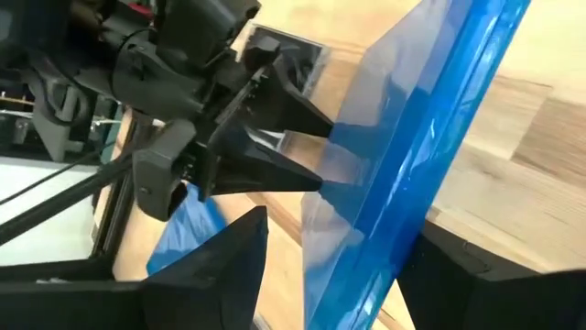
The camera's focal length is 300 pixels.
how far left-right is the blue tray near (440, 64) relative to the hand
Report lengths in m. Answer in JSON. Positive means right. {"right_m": 0.026}
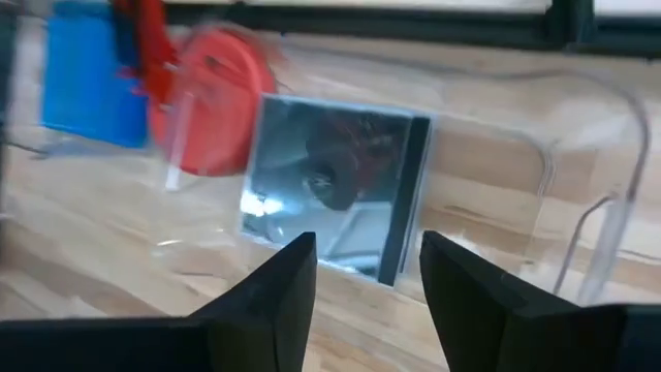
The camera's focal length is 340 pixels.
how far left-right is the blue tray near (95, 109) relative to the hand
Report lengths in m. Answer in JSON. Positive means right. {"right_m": -0.273}
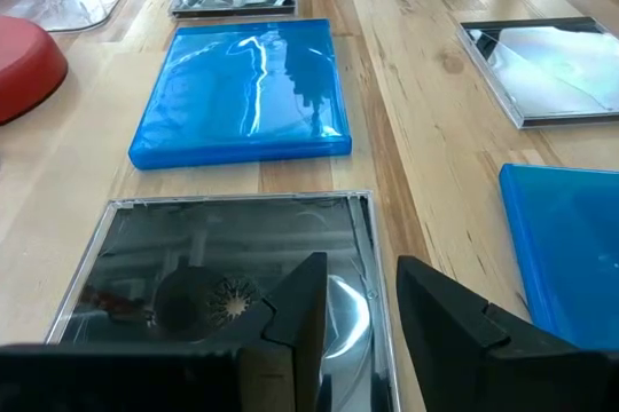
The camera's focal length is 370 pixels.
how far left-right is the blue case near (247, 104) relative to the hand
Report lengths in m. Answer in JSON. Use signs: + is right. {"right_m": -0.071}
